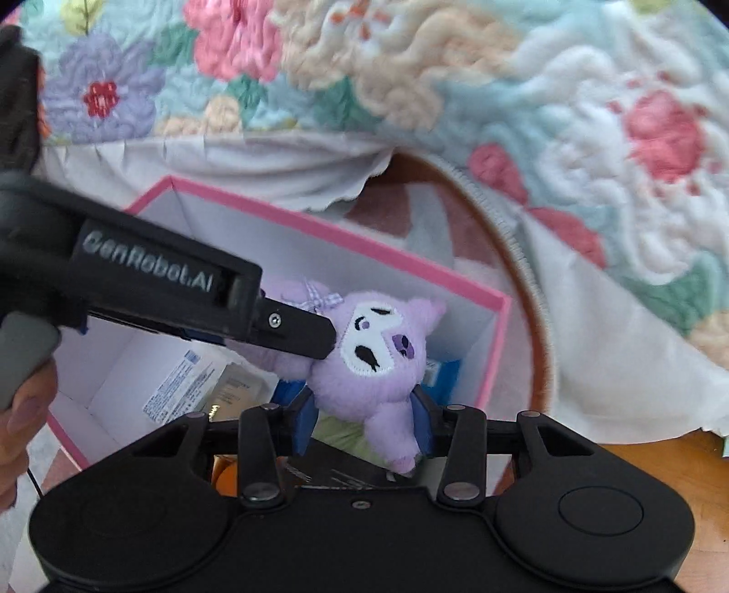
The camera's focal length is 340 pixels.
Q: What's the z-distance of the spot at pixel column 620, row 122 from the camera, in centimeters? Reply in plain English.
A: The spot at pixel column 620, row 122 sits 10 centimeters from the camera.
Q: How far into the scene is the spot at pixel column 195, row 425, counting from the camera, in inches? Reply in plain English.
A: From where the picture was taken, the spot at pixel column 195, row 425 is about 3 inches away.
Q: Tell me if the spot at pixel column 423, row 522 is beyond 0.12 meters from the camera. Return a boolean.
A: False
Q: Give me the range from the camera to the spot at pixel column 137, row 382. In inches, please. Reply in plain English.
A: The spot at pixel column 137, row 382 appears at a camera distance of 10 inches.
